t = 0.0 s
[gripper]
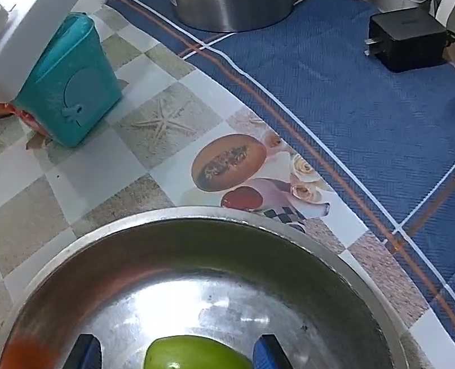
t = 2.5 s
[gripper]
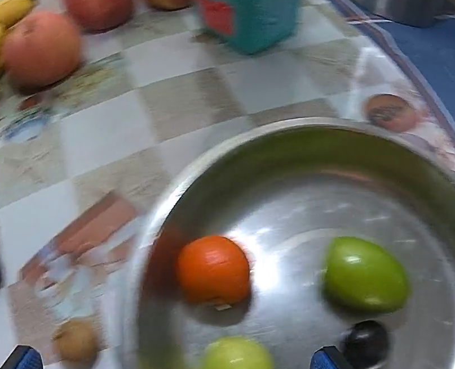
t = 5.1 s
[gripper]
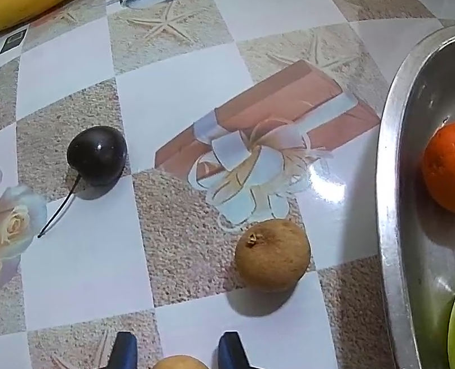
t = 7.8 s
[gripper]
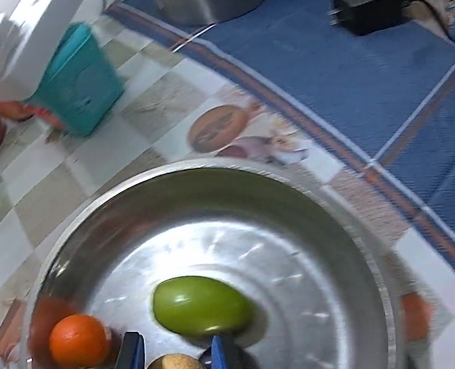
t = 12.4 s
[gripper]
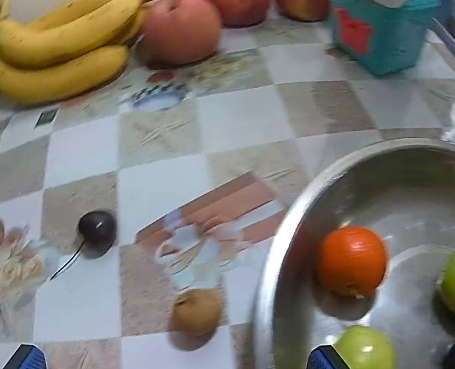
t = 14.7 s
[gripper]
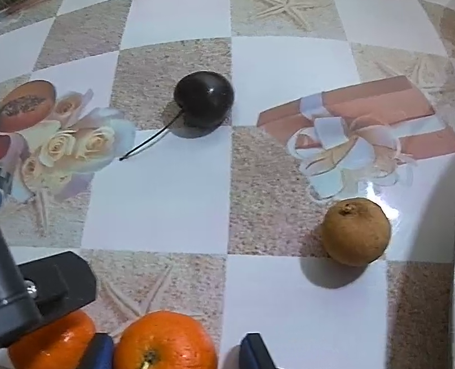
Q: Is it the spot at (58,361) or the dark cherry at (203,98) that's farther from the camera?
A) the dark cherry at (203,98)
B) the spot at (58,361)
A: A)
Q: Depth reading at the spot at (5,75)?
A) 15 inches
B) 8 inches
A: B)
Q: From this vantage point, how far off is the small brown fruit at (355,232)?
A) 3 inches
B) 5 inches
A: B)
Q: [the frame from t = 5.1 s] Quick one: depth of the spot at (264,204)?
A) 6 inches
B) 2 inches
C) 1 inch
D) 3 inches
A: A)
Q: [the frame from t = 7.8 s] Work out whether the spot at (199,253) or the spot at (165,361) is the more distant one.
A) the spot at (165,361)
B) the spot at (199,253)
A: B)
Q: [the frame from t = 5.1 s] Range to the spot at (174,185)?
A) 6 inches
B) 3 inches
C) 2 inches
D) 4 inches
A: A)
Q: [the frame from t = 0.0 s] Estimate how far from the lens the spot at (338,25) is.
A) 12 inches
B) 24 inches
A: A)
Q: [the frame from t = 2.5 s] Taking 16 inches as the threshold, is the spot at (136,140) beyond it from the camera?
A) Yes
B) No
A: B)
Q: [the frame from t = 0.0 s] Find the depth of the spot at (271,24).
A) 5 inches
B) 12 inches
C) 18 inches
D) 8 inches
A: B)
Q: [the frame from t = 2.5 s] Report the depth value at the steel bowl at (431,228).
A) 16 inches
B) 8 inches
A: B)
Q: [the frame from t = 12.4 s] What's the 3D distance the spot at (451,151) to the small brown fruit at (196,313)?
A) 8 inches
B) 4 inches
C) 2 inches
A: A)
